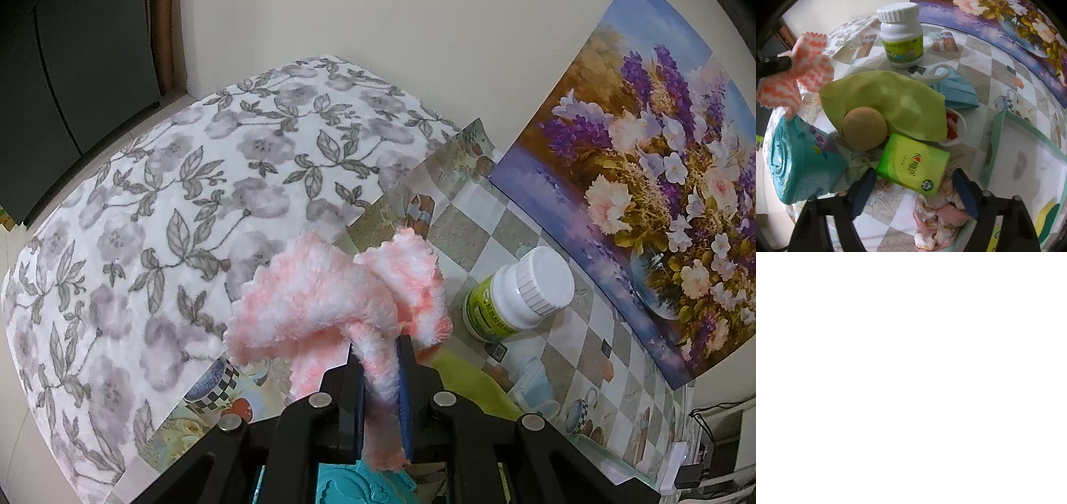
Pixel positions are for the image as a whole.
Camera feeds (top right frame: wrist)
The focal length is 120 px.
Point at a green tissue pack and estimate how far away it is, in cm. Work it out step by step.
Position in the image: (911, 165)
Edge pixels: (881, 154), (943, 176)
Span in the image = sqrt((943 - 881)**2 + (176 - 154)**2) = 66 px
True span ~ 6.2 cm
Depth = focal length * true span / span in the image = 120 * 6.2 / 66 = 11.3 cm
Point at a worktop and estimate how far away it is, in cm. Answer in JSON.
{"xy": [975, 64], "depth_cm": 16.1}
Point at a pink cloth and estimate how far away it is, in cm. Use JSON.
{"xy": [938, 219], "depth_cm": 9.7}
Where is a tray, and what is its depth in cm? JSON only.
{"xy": [999, 139], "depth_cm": 10.0}
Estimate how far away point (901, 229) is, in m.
0.113
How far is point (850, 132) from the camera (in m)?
0.109
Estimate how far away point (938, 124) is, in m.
0.098
